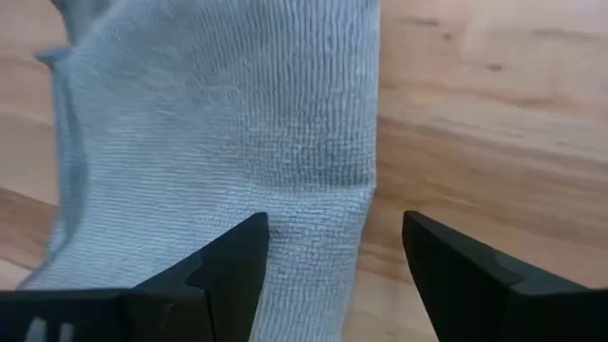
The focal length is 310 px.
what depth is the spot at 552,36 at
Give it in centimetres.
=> ~10.6 centimetres.
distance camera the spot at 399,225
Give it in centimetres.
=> ~12.4 centimetres.
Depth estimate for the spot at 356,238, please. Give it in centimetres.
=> ~12.0 centimetres.
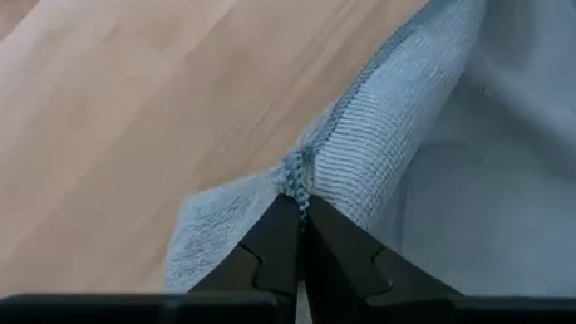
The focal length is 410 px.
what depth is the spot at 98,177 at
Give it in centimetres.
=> ~22.8 centimetres.
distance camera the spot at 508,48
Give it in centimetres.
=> ~23.2 centimetres.
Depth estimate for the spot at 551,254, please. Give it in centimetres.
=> ~23.2 centimetres.
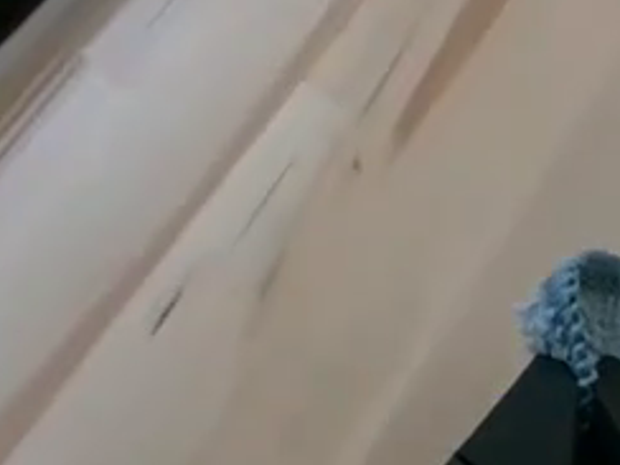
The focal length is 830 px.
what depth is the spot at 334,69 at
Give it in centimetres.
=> ~28.9 centimetres.
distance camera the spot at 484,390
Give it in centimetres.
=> ~23.7 centimetres.
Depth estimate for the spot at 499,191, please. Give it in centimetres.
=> ~26.1 centimetres.
